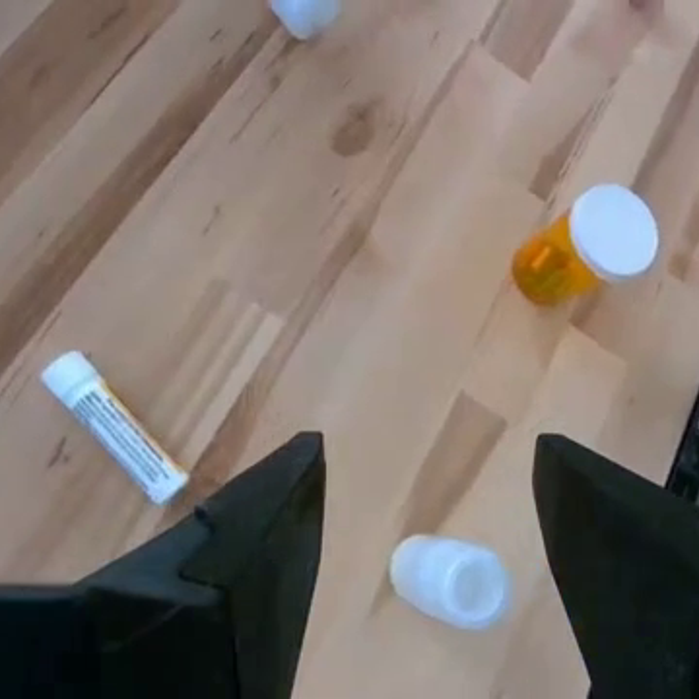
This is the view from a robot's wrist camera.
Longest side of the orange vial — how long? Answer in a sentence.
Judging from the image, the orange vial is about 7.4 centimetres long.
distance the orange vial at pixel [595, 249] and the small white bottle at pixel [76, 385]
Answer in a sentence.
distance from the orange vial at pixel [595, 249] to the small white bottle at pixel [76, 385] is roughly 23.4 centimetres
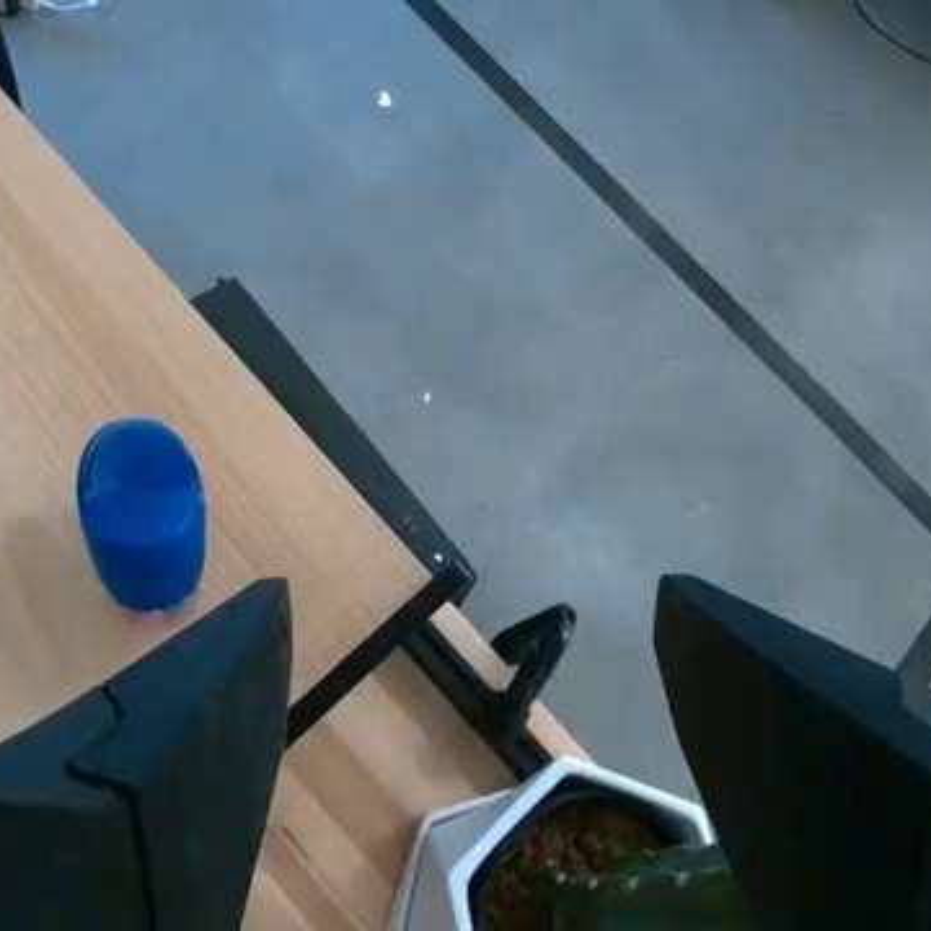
Longest side of the blue bottle — how long? Answer in a sentence.
Judging from the image, the blue bottle is about 6.5 centimetres long.
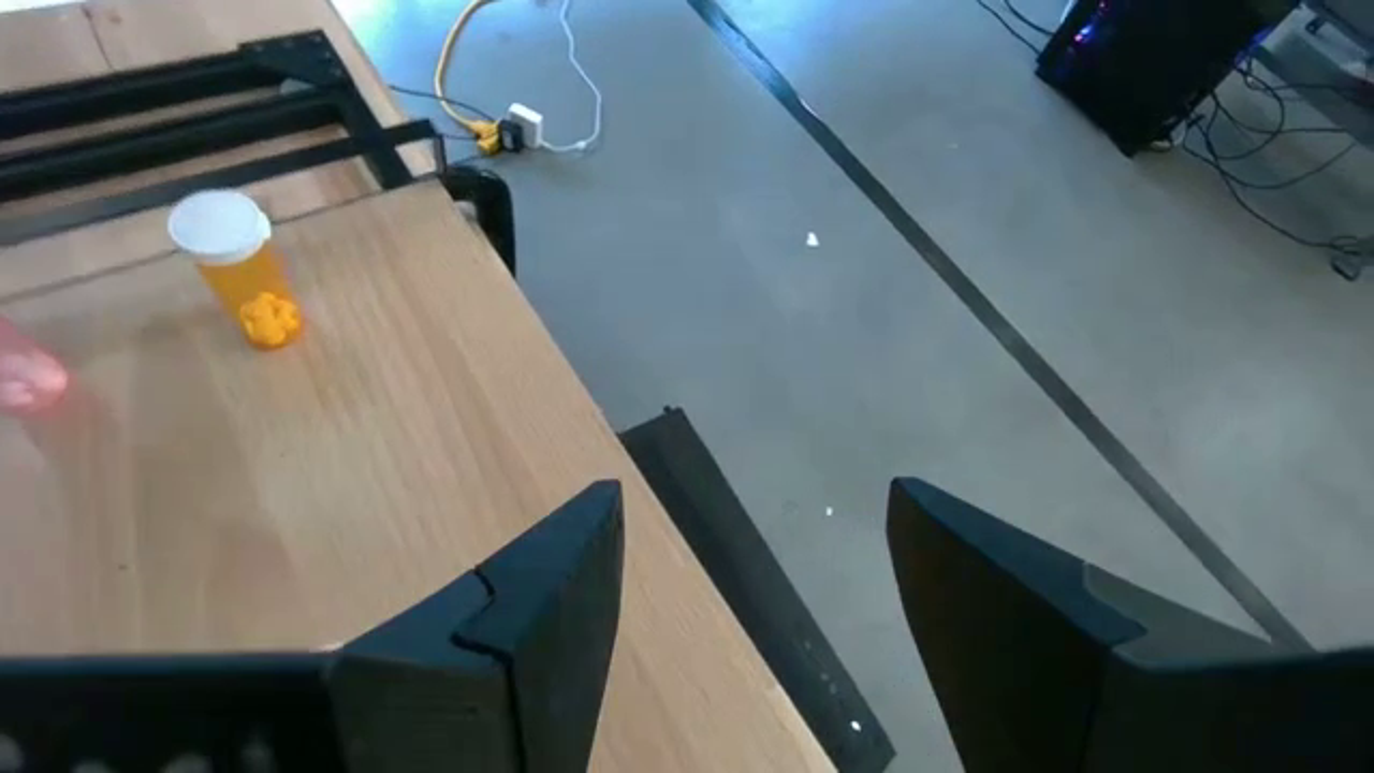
Longest side of the orange bottle at pixel [217, 222] — how long? Answer in a sentence.
Judging from the image, the orange bottle at pixel [217, 222] is about 6.3 centimetres long.
